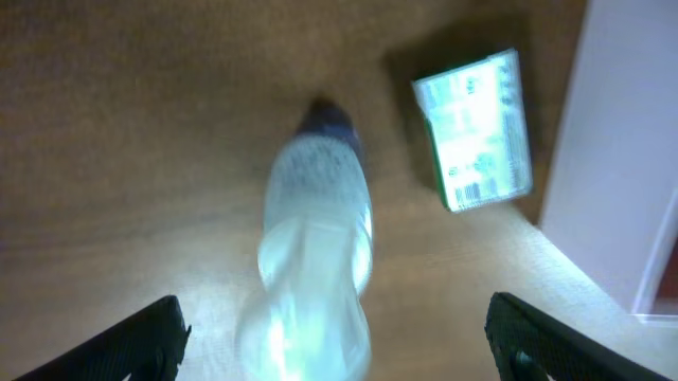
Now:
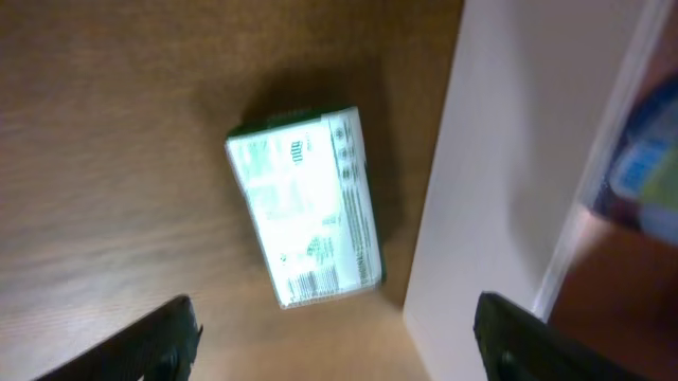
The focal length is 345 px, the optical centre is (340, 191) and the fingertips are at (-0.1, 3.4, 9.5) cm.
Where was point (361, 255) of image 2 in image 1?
[517, 168]
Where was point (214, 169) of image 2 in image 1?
[394, 111]
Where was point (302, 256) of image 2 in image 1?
[469, 169]
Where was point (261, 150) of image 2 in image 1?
[444, 87]
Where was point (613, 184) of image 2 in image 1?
out of view
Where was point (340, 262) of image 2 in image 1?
[499, 175]
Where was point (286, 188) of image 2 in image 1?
[461, 115]
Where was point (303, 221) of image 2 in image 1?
[472, 140]
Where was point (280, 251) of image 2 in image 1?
[452, 165]
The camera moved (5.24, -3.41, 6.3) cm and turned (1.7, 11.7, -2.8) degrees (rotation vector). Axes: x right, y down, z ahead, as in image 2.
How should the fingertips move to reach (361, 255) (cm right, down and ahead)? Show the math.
In image 1: (517, 168)
Lens distortion: small
Corrected for the turn = (517, 168) rotated by (-1.7, -11.7, 2.8) degrees = (436, 186)
Parallax in x = 436 - 361 = 75 px
Pixels from centre = 436 - 340 = 96 px
Depth = (focal length * move right - pixels from centre * move ahead) / parallax = (345 * 5.24 - 96 * 6.3) / 75 = (1807.8 - 604.8) / 75 = 1203 / 75 = 16.0 cm
Right of the camera = (x - centre x) * depth / focal length = (361 - 340) * 16.0 / 345 = 1.0 cm
Down from the camera = (y - centre y) * depth / focal length = (255 - 191) * 16.0 / 345 = 3.0 cm
Offset = (right, down, depth) - fingertips = (1.0, 3.0, 16.0) - (-0.1, 3.4, 9.5) = (1.1, -0.4, 6.5) cm
Is that point where the fingertips would close? no
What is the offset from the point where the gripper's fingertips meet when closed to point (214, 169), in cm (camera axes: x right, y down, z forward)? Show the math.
In image 1: (394, 111)
Lens distortion: small
Corrected for the turn = (394, 111) rotated by (-1.7, -11.7, 2.8) degrees = (327, 124)
Parallax in x = 327 - 214 = 113 px
Pixels from centre = 327 - 340 = -13 px
Depth = (focal length * move right - pixels from centre * move ahead) / parallax = (345 * 5.24 - (-13) * 6.3) / 113 = (1807.8 - (-81.9)) / 113 = 1889.7 / 113 = 16.7 cm
Right of the camera = (x - centre x) * depth / focal length = (214 - 340) * 16.7 / 345 = -6.1 cm
Down from the camera = (y - centre y) * depth / focal length = (169 - 191) * 16.7 / 345 = -1.1 cm
Offset = (right, down, depth) - fingertips = (-6.1, -1.1, 16.7) - (-0.1, 3.4, 9.5) = (-6.0, -4.5, 7.2) cm
Is that point where the fingertips would close? no
